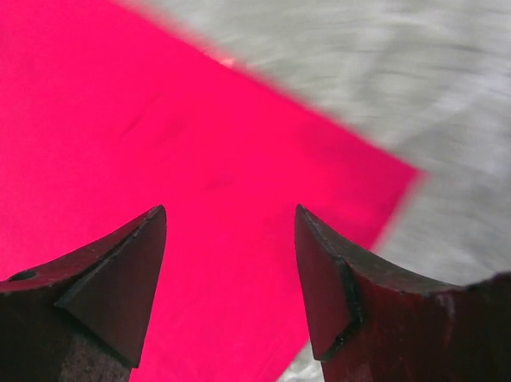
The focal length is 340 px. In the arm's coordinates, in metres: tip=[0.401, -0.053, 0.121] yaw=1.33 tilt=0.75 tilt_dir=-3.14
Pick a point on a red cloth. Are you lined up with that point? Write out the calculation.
Red cloth: at (93, 118)
Where the gripper would land if lowered vertically: (267, 176)
Gap right in the image ≈ -0.140 m
Gap up in the image ≈ 0.043 m
Image right, in the arm's axes = (cos(yaw), sin(yaw)) = (cos(1.33), sin(1.33)) = (0.238, 0.971)
Image up, in the arm's axes = (-sin(yaw), cos(yaw)) = (-0.971, 0.238)
Move = gap right × image right + gap up × image up = -0.140 × (0.238, 0.971) + 0.043 × (-0.971, 0.238) = (-0.075, -0.126) m
Target = tip + move = (0.401, -0.053) + (-0.075, -0.126) = (0.326, -0.179) m
Length of the move = √((-0.075)² + (-0.126)²) = 0.147 m
Lined up (within 0.02 m)? 0.147 ≥ 0.02, so no
